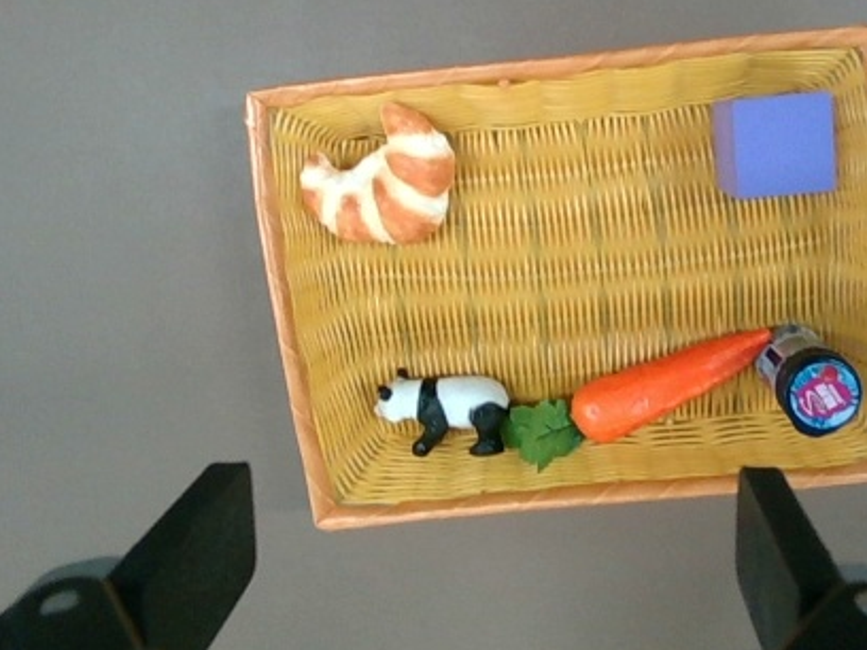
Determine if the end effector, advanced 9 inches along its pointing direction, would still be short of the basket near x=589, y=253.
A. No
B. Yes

B

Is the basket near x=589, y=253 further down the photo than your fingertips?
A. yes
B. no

B

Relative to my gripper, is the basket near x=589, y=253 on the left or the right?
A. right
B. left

A

